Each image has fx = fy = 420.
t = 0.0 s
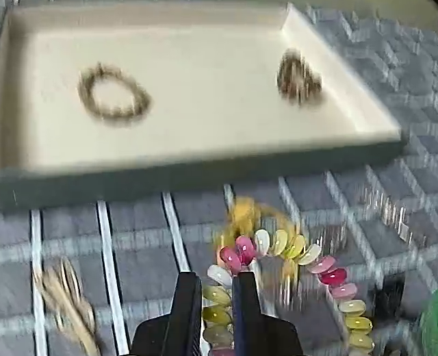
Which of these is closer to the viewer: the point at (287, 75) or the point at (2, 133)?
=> The point at (2, 133)
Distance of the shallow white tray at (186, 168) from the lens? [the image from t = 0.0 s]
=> 23.5 cm
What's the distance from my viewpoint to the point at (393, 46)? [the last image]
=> 49.4 cm
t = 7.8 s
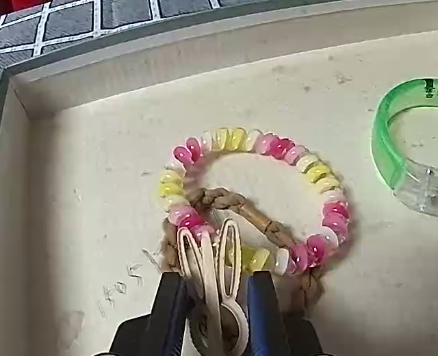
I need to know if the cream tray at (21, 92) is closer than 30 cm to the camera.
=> Yes
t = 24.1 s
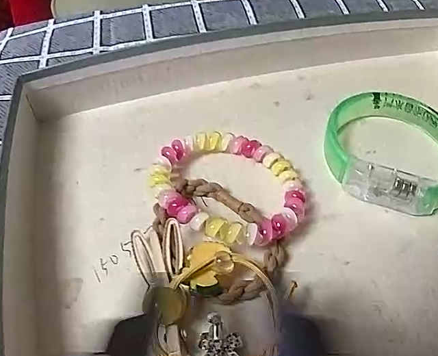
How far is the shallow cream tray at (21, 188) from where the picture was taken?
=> 17.9 cm
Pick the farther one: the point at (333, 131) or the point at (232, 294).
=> The point at (333, 131)
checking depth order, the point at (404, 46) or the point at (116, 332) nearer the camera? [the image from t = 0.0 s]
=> The point at (116, 332)
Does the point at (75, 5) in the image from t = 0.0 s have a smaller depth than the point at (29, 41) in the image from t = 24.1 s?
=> No
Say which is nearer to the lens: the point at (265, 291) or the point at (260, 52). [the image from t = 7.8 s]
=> The point at (265, 291)
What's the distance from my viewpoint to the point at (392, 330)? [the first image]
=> 21.8 cm
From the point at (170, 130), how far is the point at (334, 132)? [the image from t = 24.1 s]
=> 8.4 cm
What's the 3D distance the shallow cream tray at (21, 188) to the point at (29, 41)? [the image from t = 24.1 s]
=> 16.4 cm
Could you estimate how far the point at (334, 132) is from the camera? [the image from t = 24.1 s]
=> 19.3 cm
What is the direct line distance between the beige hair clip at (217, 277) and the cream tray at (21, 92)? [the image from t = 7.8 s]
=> 13.2 cm
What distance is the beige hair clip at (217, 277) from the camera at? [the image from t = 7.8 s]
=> 12.1 cm
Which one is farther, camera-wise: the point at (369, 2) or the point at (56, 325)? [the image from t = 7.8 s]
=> The point at (369, 2)
